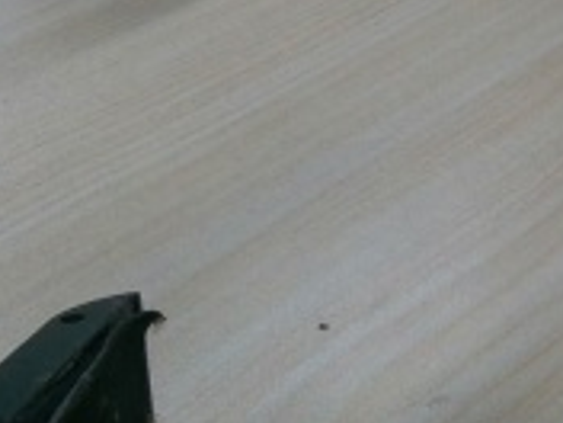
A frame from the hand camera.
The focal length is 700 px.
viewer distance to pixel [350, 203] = 15.5 centimeters
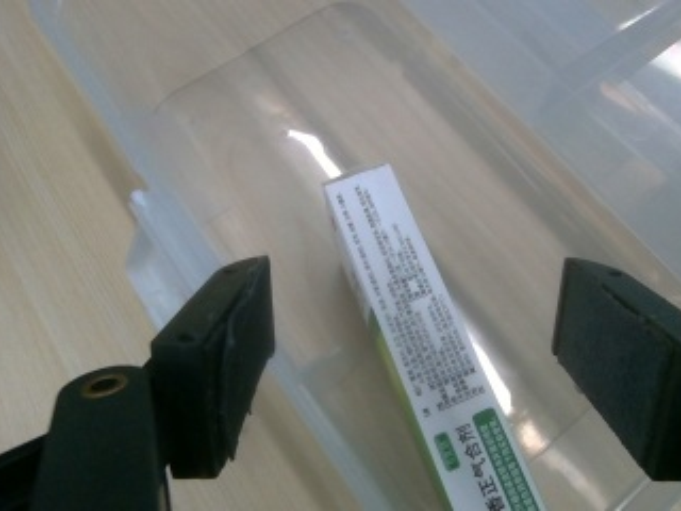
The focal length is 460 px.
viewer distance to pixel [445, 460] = 14.1 centimeters
